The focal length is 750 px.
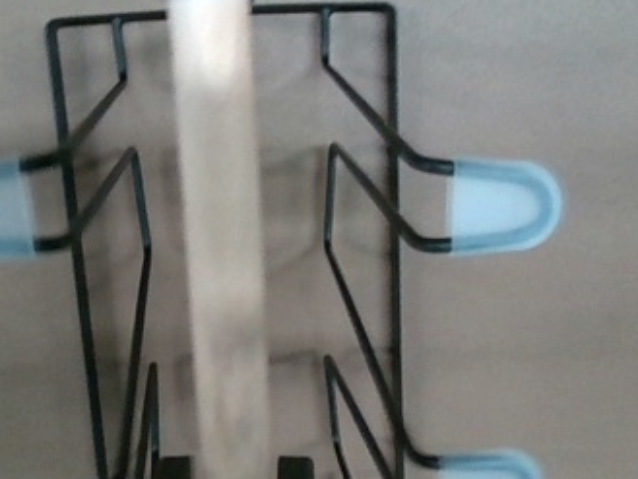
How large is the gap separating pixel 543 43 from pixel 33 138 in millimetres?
206

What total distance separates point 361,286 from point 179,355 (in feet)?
0.272

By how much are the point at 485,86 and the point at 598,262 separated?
0.302 feet

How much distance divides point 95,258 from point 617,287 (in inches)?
8.77

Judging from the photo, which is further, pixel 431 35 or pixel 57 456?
pixel 57 456

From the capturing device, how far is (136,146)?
0.295 m

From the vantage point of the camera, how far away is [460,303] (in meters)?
0.327

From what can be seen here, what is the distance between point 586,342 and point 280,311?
0.446ft

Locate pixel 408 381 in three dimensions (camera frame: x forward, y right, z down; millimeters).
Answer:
(334, 39, 62)

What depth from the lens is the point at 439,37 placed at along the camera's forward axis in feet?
0.973

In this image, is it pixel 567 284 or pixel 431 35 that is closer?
pixel 431 35

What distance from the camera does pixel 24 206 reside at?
5.66 inches

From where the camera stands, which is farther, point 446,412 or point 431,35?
point 446,412

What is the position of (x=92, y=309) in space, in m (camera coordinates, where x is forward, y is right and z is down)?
(0.311, -0.095, 0.029)

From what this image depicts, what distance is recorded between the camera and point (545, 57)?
30.3 centimetres

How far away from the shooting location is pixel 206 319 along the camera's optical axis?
12.6cm

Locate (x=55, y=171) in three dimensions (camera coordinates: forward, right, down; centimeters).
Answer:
(29.4, -10.5, -2.7)

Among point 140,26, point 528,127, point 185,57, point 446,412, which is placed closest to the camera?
point 185,57

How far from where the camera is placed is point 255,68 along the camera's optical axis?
0.292 metres

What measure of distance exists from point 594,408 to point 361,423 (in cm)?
10.6

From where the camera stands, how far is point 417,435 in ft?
1.119

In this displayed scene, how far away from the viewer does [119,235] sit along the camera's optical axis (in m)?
0.304

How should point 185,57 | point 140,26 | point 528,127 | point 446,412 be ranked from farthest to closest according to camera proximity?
point 446,412 → point 528,127 → point 140,26 → point 185,57
